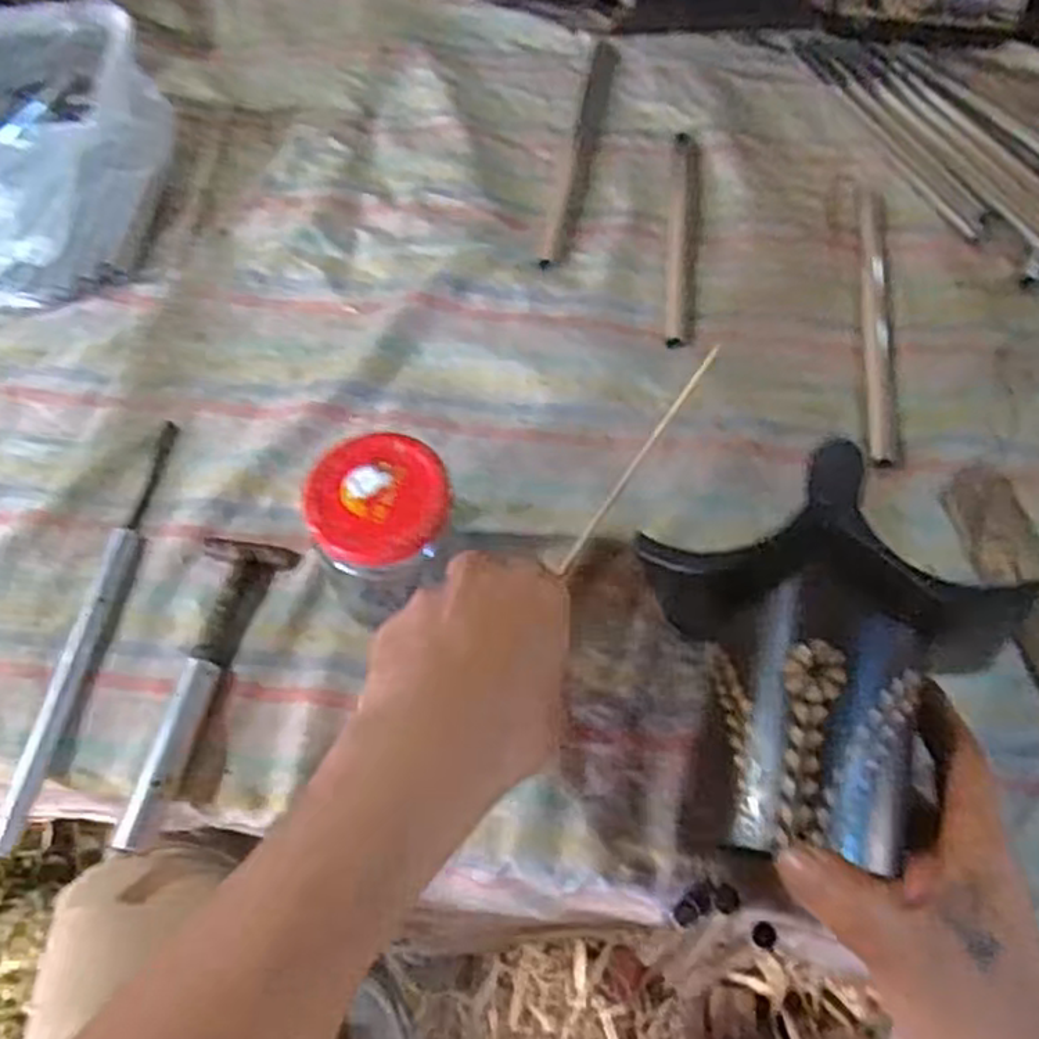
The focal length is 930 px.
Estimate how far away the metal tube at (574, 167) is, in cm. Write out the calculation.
Opposite edges: (610, 41), (551, 266)
True size parallel to the image plane ≈ 16.0 cm
Apparent size = sqrt((610 - 551)^2 + (266 - 41)^2) = 233 px
Distance = focal length * true size / apparent size = 930 * 16.0 / 233 = 63.9 cm
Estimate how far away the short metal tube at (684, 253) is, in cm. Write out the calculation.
Opposite edges: (687, 133), (676, 347)
True size parallel to the image plane ≈ 13.7 cm
Apparent size = sqrt((687 - 676)^2 + (347 - 133)^2) = 214 px
Distance = focal length * true size / apparent size = 930 * 13.7 / 214 = 59.5 cm
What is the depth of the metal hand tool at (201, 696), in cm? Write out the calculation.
Opposite edges: (270, 543), (108, 850)
True size parallel to the image plane ≈ 16.5 cm
Apparent size = sqrt((270 - 108)^2 + (850 - 543)^2) = 347 px
Distance = focal length * true size / apparent size = 930 * 16.5 / 347 = 44.2 cm
